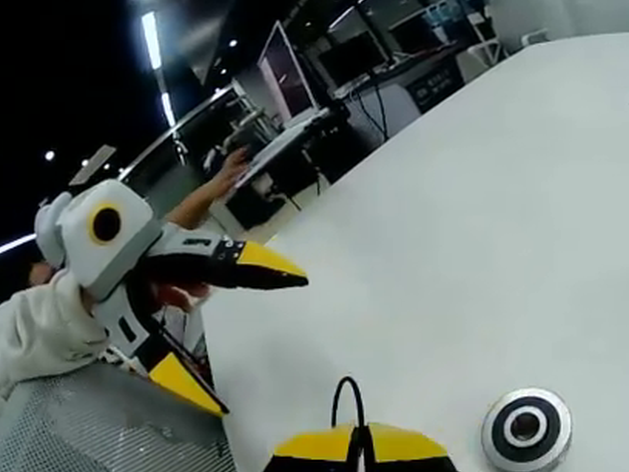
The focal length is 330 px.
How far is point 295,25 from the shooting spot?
403.7cm

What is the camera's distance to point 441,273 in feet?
0.79

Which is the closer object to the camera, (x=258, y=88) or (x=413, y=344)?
(x=413, y=344)

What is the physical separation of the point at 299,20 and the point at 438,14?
2.64m

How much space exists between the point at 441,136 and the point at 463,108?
0.12m

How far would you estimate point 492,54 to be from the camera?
179.6 centimetres

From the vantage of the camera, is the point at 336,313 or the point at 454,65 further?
the point at 454,65

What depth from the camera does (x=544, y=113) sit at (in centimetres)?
34.3

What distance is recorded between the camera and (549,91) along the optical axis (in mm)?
390

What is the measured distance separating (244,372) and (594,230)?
0.33 meters

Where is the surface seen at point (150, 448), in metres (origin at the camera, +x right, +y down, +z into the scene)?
(-0.140, 0.165, 0.201)

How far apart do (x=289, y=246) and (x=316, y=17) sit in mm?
4467

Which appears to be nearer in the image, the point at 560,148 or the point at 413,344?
the point at 413,344

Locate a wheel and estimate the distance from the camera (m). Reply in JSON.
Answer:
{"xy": [524, 429], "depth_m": 0.097}

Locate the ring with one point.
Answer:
[347, 398]

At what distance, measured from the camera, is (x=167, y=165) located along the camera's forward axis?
4.62m

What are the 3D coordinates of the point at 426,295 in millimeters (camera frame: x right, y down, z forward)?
(84, 44, 233)

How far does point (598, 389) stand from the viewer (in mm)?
97

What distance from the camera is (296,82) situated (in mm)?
717
